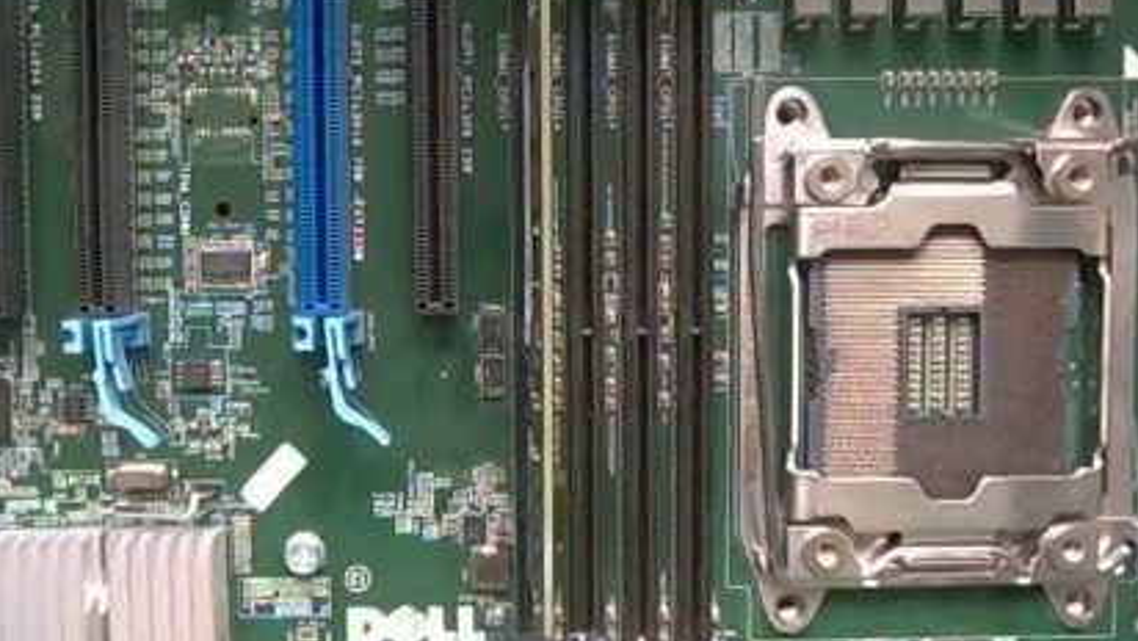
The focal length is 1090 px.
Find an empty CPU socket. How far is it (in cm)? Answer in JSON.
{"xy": [946, 357], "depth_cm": 20.7}
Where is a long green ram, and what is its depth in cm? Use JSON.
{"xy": [548, 266], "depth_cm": 19.0}
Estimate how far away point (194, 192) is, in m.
0.207
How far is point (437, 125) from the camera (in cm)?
20.1
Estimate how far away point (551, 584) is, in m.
0.202
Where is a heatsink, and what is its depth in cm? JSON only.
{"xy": [106, 639], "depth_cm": 20.3}
